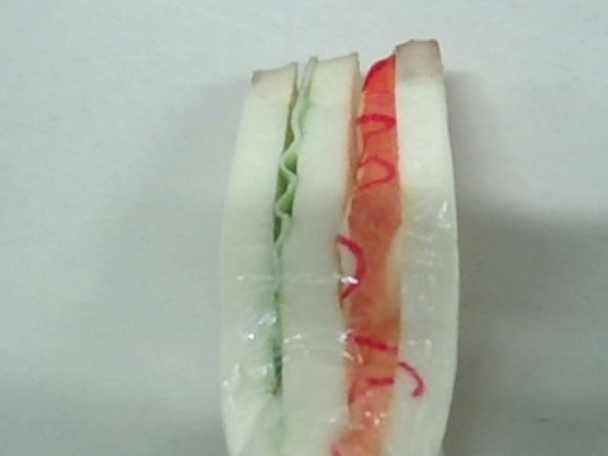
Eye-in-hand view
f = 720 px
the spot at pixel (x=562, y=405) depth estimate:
8 inches.
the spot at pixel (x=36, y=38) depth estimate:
9 inches.
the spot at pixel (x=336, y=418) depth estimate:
5 inches.
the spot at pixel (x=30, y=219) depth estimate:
9 inches.
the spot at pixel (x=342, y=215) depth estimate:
5 inches.
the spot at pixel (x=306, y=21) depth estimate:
8 inches.
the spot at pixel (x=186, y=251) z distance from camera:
9 inches.
